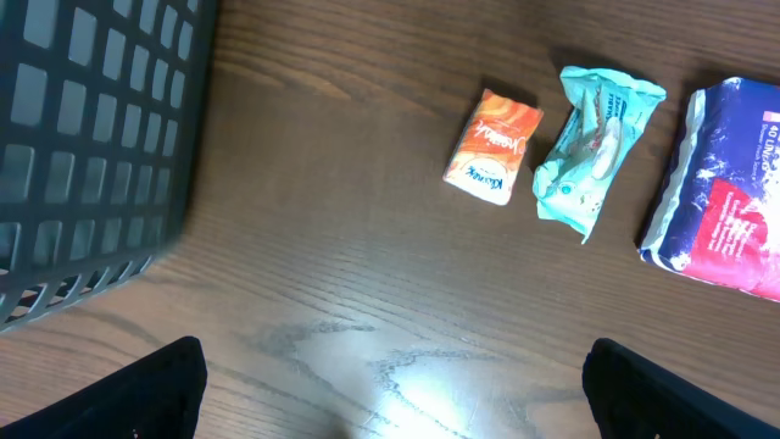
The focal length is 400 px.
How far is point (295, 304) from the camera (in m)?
0.34
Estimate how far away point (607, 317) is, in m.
0.31
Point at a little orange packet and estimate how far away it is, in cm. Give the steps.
Pixel: (483, 168)
Edge pixels: (473, 194), (511, 100)
Size in the image = √((511 − 473)² + (194 − 100)²) = 101 px
Physical size ≈ 7.2 cm
Distance = focal length × physical size ÷ size in the image = 400 × 7.2 ÷ 101 = 28.5 cm
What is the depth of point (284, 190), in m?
0.34
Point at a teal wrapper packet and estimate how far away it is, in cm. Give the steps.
Pixel: (616, 101)
Edge pixels: (540, 218), (620, 72)
Size in the image = √((620 − 540)² + (218 − 72)²) = 166 px
Physical size ≈ 11.7 cm
Distance = focal length × physical size ÷ size in the image = 400 × 11.7 ÷ 166 = 28.2 cm
